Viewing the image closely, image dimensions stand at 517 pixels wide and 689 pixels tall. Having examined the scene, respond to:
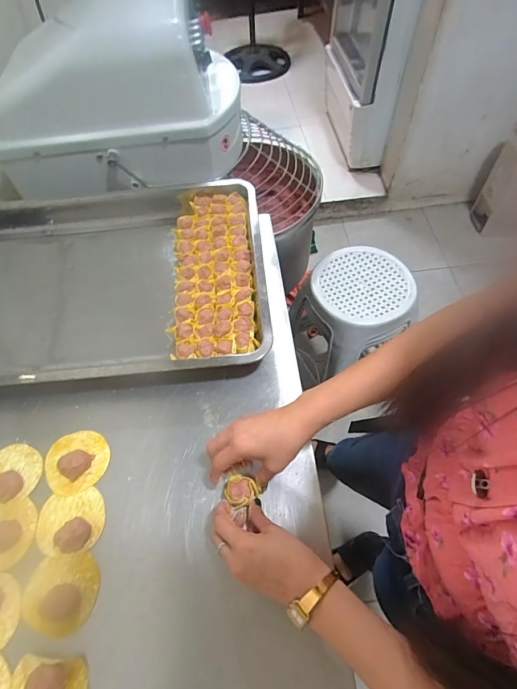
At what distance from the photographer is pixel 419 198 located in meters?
1.796

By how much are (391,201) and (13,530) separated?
1879 mm

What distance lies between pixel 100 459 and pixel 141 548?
12.6 cm

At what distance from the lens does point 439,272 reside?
64.42 inches

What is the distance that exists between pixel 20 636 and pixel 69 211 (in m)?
0.664

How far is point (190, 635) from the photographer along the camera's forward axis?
373mm

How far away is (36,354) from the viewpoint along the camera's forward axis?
563 millimetres

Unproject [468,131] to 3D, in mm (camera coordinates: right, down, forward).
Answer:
(874, -887, 1597)

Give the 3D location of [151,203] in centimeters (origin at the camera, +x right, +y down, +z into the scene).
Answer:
(-20.7, -27.0, 70.5)

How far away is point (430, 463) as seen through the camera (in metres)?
0.341

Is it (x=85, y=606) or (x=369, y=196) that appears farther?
(x=369, y=196)

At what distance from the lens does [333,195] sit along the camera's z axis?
1.787m

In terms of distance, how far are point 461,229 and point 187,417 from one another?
1.878 m

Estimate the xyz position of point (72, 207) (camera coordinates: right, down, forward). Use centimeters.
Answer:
(-35.6, -26.1, 69.5)

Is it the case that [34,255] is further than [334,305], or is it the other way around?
[334,305]

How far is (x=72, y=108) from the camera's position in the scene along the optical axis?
0.755 meters

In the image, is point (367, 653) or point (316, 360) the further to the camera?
point (316, 360)

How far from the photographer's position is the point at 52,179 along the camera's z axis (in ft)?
2.542

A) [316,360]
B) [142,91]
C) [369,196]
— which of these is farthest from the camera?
[369,196]

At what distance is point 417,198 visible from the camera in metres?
1.798

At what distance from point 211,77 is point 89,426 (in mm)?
810

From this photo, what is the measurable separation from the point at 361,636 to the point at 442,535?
10.9 cm

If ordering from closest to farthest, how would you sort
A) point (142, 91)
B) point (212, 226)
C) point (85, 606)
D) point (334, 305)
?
point (85, 606) < point (212, 226) < point (142, 91) < point (334, 305)
